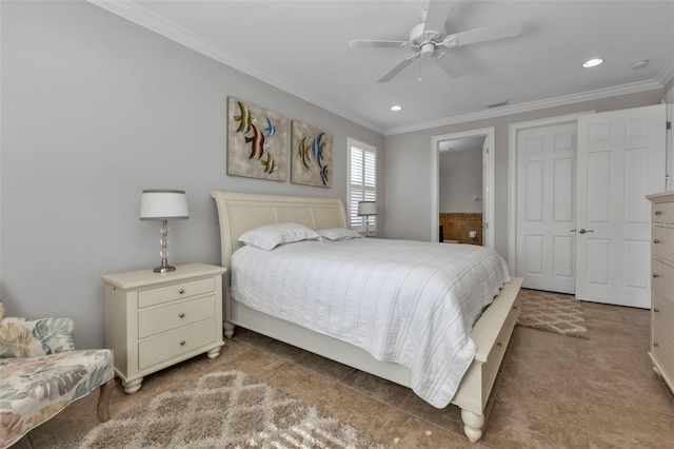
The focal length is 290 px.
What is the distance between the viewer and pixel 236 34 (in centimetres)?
256

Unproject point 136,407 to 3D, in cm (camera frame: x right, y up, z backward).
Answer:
(-115, -105, -169)

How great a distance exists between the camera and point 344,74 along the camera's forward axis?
129 inches

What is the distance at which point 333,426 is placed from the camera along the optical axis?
60.4 inches

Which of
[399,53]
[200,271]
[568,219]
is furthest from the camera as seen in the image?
[568,219]

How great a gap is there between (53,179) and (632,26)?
455 centimetres

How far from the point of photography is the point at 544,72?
3219 mm

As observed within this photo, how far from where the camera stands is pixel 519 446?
55.2 inches

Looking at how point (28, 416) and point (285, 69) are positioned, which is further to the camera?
point (285, 69)

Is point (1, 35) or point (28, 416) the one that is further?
point (1, 35)

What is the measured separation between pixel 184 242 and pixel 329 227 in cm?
180

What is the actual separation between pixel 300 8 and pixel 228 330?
2735mm

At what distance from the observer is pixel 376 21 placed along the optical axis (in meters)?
2.38

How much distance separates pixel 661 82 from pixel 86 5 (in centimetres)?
565

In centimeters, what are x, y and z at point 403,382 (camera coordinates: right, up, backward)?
(38, -90, -167)

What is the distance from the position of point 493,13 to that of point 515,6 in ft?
0.48

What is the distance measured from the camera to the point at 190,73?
8.57 ft

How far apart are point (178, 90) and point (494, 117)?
422 cm

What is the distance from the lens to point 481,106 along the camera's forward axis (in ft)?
13.9

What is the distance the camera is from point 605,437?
4.76ft

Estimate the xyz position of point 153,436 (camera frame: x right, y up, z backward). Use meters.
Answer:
(-0.92, -1.06, -1.46)

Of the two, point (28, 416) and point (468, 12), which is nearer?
point (28, 416)

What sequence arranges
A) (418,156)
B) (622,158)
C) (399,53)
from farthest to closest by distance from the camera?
1. (418,156)
2. (622,158)
3. (399,53)
